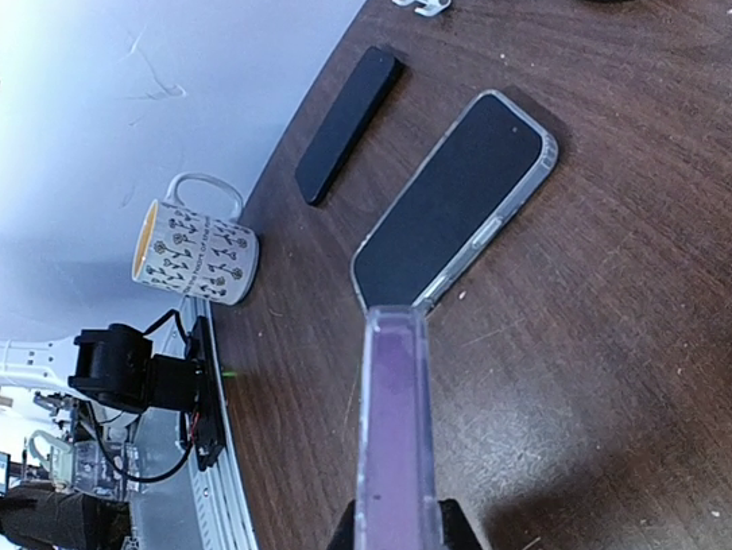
Estimate the camera's range to point 634,341.
Approximately 15.5 cm.
How far do you reckon point 634,341 is from point 376,39?
Approximately 36.2 cm.
Which one is less deep in the scene, point 440,39 or point 326,193?
Point 440,39.
From the camera, how far is point 376,39?
Approximately 39.9 cm.
Distance from point 177,485 to point 440,39?
Approximately 59.9 cm.
How far is point 326,193 located from point 239,409?
Approximately 22.5 cm.
